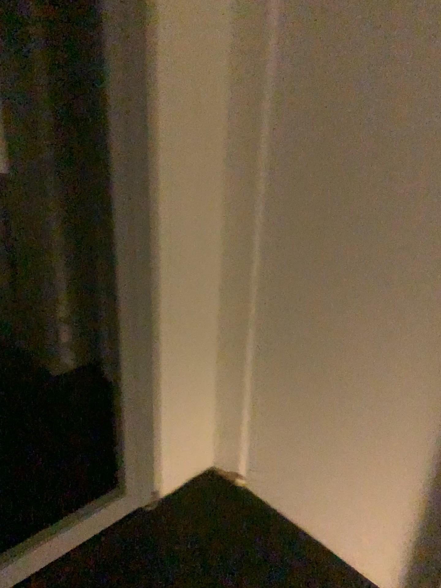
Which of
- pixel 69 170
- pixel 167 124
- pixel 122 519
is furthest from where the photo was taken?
pixel 69 170

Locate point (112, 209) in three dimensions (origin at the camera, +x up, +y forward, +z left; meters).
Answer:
(0.22, 1.37, 0.30)

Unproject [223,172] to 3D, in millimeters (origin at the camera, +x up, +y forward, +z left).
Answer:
(367, 1558, -10)

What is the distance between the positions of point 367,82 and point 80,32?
4.52 feet

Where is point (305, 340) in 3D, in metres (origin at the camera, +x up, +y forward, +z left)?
(-0.16, 1.50, -0.26)

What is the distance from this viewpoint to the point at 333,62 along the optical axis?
122 cm

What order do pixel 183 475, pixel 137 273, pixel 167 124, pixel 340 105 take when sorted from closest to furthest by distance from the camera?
1. pixel 340 105
2. pixel 167 124
3. pixel 137 273
4. pixel 183 475

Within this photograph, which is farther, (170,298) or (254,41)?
(170,298)

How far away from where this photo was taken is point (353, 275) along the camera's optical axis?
4.35 ft

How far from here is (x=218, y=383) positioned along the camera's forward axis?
6.01 feet

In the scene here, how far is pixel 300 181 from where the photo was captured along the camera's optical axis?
1.37 metres

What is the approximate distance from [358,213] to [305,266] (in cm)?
23

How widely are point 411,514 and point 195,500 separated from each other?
0.81 metres

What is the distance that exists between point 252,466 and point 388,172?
119 centimetres

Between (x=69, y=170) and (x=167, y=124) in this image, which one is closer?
(x=167, y=124)

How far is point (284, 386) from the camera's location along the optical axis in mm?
1615

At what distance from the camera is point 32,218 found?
2.35 meters

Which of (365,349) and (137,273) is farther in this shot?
(137,273)

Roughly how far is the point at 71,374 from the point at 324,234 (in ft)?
5.70

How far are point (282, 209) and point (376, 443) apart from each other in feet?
2.39

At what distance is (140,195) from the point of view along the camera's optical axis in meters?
1.42

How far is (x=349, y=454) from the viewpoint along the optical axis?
1489mm

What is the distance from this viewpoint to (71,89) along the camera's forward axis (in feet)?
7.32
